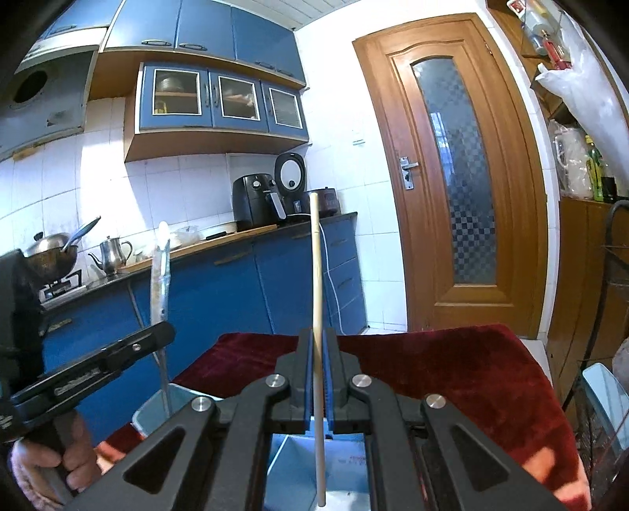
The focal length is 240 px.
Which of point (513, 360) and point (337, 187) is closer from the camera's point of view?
point (513, 360)

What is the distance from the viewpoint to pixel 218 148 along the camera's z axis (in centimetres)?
116.9

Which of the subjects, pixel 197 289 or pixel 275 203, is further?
pixel 275 203

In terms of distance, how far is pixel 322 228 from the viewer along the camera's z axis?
1.21m

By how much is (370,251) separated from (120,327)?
4.403 feet

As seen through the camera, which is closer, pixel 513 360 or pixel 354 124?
pixel 513 360

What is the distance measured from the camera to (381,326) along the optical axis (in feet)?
5.20

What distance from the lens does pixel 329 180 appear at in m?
1.47

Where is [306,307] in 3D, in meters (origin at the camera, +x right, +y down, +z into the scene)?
(-0.043, 0.162, 1.122)

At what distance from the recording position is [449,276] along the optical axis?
1189 mm

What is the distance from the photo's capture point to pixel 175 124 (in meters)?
0.75

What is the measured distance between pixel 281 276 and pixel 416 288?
31.59 inches

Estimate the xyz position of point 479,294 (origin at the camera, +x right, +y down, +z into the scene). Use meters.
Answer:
(0.899, 0.118, 1.102)

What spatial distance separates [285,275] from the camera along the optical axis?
3.345 ft

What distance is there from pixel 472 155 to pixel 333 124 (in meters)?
0.86

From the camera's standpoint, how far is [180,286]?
65.2cm

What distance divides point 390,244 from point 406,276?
21.2cm
